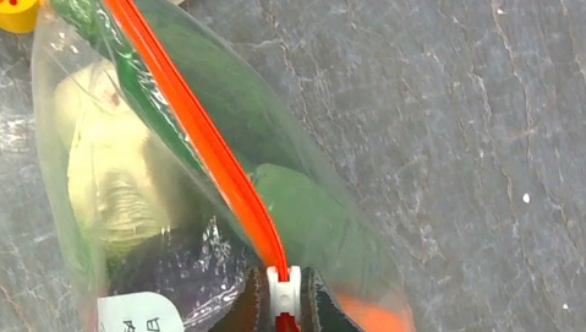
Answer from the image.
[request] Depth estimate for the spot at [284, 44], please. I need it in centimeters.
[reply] ~39.6 cm
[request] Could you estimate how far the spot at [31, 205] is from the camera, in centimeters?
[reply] ~33.3 cm
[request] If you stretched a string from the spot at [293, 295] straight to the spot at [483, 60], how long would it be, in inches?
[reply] ~14.8 in
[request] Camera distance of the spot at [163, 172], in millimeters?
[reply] ~169 mm
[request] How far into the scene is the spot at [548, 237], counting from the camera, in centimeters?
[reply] ~43.7 cm
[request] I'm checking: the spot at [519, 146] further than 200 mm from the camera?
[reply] yes
